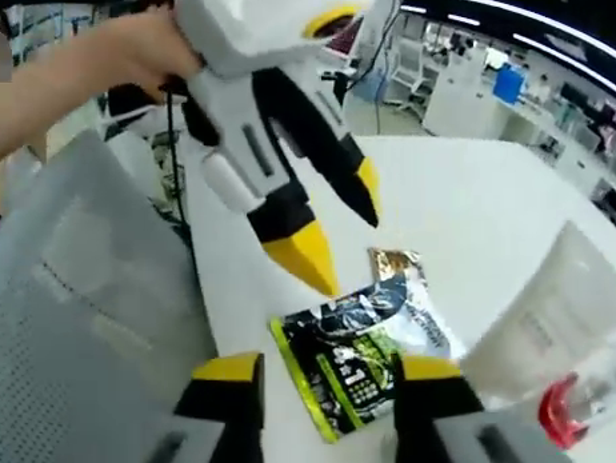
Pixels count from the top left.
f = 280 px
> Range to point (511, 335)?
10.5 cm.
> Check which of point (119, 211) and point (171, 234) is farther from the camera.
Point (171, 234).
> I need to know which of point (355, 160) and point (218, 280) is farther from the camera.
Point (218, 280).
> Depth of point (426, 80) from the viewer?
265.0 cm.
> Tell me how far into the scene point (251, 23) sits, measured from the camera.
8.3 cm.
